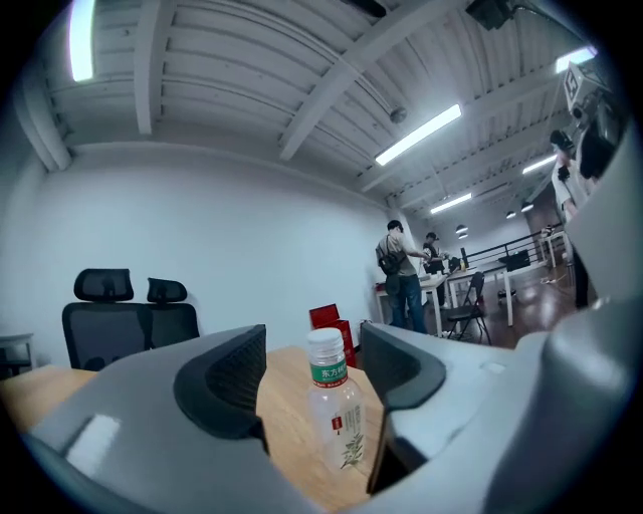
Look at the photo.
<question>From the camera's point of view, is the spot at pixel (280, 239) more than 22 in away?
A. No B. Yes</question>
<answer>B</answer>
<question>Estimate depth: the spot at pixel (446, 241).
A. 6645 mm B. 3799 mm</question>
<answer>B</answer>
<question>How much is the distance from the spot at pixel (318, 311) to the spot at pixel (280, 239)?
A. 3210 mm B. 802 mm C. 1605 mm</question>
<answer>B</answer>
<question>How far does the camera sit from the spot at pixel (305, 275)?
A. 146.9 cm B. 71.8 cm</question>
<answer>A</answer>
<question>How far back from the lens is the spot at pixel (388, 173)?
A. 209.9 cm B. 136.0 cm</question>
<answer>A</answer>
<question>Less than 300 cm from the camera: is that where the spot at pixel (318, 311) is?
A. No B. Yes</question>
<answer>B</answer>
